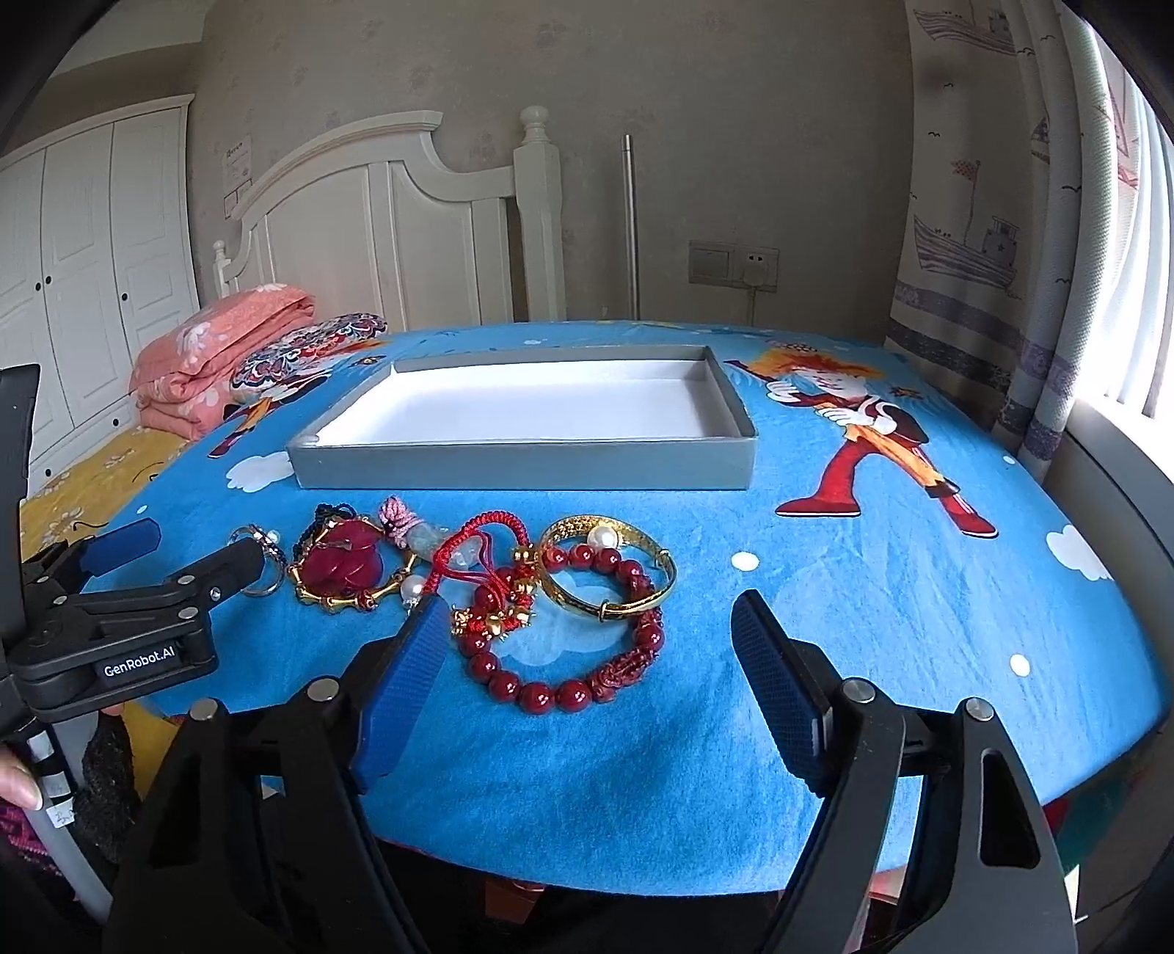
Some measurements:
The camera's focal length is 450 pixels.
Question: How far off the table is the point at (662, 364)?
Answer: about 2 centimeters

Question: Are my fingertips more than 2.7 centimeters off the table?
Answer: yes

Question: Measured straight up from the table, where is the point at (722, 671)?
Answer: about 0 centimeters

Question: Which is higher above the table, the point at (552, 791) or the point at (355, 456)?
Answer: the point at (355, 456)

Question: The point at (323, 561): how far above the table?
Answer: about 2 centimeters

